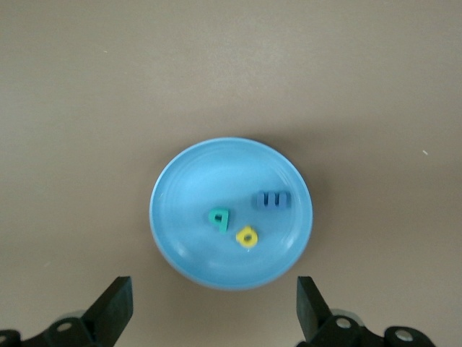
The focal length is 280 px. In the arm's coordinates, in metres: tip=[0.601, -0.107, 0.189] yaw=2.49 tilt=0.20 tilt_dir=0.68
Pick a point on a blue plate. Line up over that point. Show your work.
Blue plate: at (238, 176)
Spot straight below the gripper: (232, 182)
Offset right in the image: about 0.008 m
Offset up in the image: about 0.007 m
Image right, in the arm's axes = (cos(yaw), sin(yaw)) = (cos(2.49), sin(2.49)) = (-0.795, 0.606)
Image up, in the arm's axes = (-sin(yaw), cos(yaw)) = (-0.606, -0.795)
Move = offset right * image right + offset up * image up = 0.008 * (-0.795, 0.606) + 0.007 * (-0.606, -0.795) = (-0.011, -0.001) m
Target = tip + move = (0.601, -0.107) + (-0.011, -0.001) = (0.590, -0.108) m
Distance to move = sqrt((-0.011)^2 + (-0.001)^2) = 0.011 m
Lined up before the move (within 0.02 m)? 0.011 < 0.02, so yes
